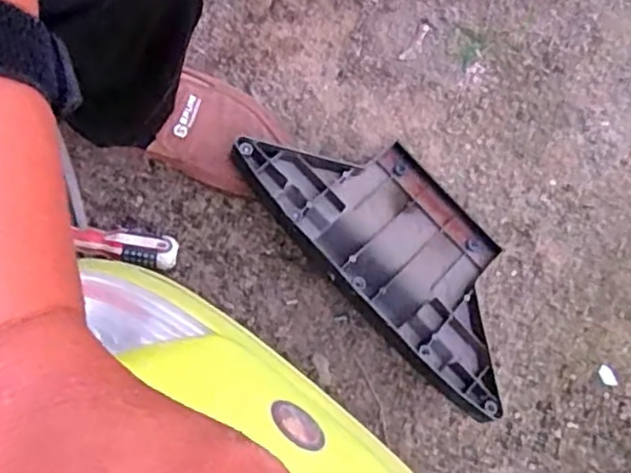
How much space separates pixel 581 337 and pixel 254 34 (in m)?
0.458

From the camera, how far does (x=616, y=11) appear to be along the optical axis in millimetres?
717

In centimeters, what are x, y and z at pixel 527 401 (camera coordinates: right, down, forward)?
(20.7, 16.1, 65.7)

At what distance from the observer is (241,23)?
2.357ft

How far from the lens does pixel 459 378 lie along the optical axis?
614 mm

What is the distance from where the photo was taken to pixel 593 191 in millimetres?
690

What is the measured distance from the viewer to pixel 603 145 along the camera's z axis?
0.698 meters

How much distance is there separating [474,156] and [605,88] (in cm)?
15.7

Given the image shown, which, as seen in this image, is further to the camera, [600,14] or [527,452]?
[600,14]

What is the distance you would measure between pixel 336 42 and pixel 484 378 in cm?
37.5

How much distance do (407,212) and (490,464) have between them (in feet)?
0.839

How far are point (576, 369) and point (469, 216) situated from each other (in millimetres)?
183

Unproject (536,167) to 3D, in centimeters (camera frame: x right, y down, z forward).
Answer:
(22.7, -7.1, 69.4)

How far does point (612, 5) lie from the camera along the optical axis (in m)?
0.719

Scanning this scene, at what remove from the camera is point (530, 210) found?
0.688 meters

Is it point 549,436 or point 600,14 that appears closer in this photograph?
point 549,436

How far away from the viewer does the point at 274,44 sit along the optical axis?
717mm

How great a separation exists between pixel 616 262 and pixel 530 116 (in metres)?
0.173

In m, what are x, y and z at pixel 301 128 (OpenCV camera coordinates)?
(-0.015, -0.112, 0.700)

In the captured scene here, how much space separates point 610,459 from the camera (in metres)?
0.647
